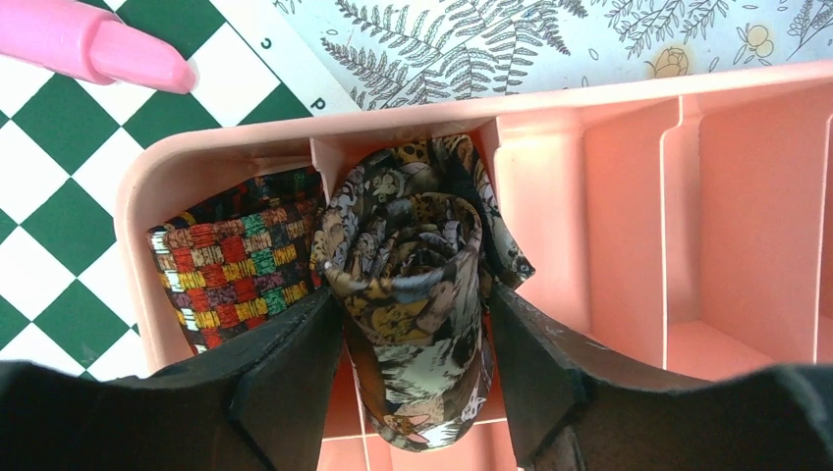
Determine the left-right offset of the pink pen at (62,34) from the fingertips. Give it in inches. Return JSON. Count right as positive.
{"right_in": -5.6}
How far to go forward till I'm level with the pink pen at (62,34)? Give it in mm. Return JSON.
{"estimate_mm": 92}
